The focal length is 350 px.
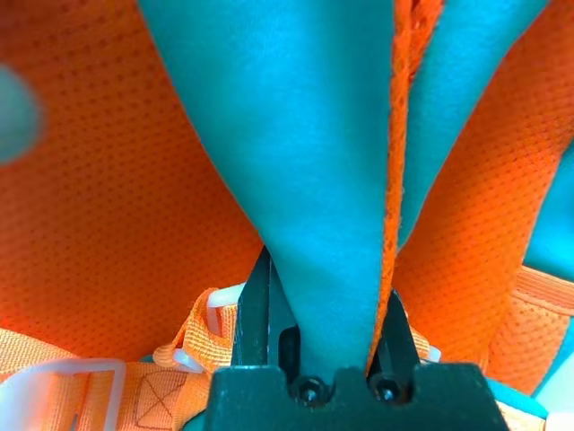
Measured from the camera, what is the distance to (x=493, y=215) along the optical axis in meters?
0.114

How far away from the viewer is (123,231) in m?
0.118

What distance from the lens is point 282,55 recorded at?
0.069m

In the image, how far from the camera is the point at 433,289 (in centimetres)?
12.5

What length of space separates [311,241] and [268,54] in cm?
4.0

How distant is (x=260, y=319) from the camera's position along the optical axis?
0.276 feet

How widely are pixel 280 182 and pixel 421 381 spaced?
4.7 cm

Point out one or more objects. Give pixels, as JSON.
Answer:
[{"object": "pale buckle", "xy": [190, 358]}]

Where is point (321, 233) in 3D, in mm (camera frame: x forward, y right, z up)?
(78, 9, -4)

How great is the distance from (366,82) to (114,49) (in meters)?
0.066

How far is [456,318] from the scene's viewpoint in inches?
5.01

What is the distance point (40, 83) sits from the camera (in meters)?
0.091

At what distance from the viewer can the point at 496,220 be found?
114mm

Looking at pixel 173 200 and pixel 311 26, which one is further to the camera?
pixel 173 200

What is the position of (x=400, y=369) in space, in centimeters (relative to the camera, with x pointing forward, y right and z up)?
(7.3, 2.5, -3.2)

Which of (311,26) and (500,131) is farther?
(500,131)
